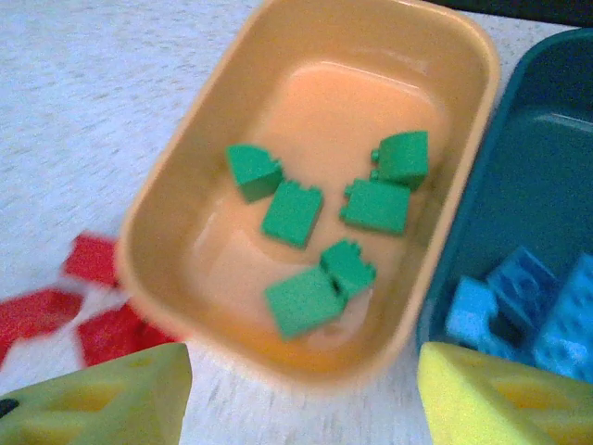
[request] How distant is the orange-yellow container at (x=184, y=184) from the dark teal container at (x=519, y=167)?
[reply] 229 millimetres.
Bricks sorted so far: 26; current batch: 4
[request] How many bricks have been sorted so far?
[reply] So far, 26 bricks have been sorted.
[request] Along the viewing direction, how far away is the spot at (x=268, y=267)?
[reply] 249 millimetres.
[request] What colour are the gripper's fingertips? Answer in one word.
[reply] Yellow
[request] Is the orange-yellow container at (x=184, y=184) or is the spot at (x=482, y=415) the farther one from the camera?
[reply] The orange-yellow container at (x=184, y=184).
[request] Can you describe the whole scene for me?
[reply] An orange container with several green toy bricks in it sits on a pale speckled surface, next to a dark teal container holding blue bricks. A few red bricks lie on the surface to the left. The yellow tips of an open gripper show at the bottom corners.
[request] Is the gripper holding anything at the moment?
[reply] No, the gripper's jaws are open with nothing between them.
